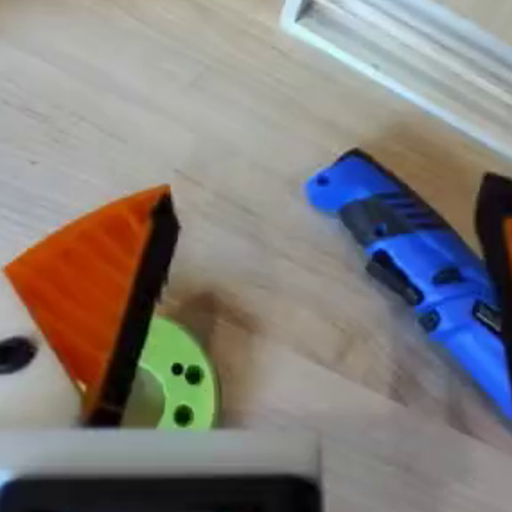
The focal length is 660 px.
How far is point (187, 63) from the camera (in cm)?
42.1
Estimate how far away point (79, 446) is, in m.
0.097
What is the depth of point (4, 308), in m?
0.126
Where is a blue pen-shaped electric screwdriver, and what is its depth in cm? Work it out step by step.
Pixel: (421, 259)
Edges: (408, 304), (469, 248)
Size in pixels = √((469 − 408)² + (304 − 248)²) = 83 px
Physical size ≈ 4.6 cm
Distance from the camera = focal length × physical size ÷ size in pixels = 660 × 4.6 ÷ 83 = 36.6 cm
